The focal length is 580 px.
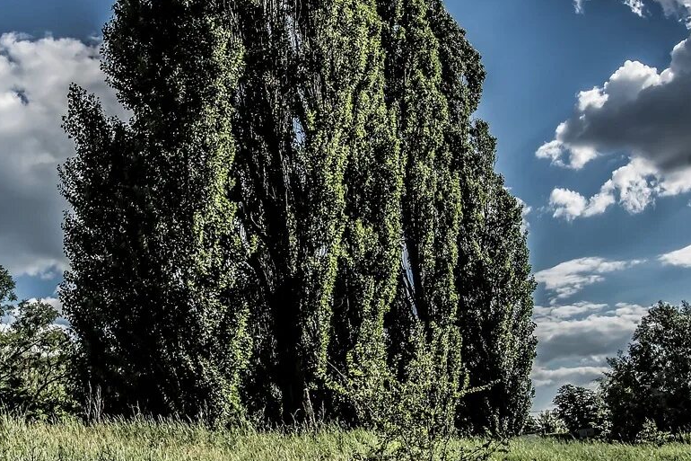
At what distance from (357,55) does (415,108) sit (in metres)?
3.32

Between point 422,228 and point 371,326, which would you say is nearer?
point 371,326

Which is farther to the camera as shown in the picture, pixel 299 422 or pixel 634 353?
pixel 634 353

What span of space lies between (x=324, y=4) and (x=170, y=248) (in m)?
6.53

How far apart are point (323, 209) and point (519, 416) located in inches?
333

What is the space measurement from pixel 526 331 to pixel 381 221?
6275 millimetres

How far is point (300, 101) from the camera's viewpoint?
11.9 m

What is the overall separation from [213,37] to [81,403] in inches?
307

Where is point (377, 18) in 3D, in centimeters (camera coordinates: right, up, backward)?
(78, 538, -1486)

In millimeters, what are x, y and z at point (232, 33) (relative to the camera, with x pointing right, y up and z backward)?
(-2300, 4016, -11562)

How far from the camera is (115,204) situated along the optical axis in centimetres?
1102

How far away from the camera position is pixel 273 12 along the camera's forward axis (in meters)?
12.3

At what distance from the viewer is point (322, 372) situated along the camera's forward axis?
10.6 metres

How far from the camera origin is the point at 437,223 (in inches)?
611

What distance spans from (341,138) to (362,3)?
4.26 m

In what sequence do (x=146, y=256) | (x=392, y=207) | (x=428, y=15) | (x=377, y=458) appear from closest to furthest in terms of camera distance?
(x=377, y=458), (x=146, y=256), (x=392, y=207), (x=428, y=15)

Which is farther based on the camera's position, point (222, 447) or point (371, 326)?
point (371, 326)

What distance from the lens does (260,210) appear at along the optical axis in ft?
37.5

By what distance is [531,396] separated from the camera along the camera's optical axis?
16.0 metres

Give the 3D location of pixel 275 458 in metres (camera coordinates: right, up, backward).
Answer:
(-0.82, -2.66, -6.69)

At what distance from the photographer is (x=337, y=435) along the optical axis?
8854 millimetres

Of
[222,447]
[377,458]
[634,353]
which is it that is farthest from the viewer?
[634,353]

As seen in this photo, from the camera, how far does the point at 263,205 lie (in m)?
11.5
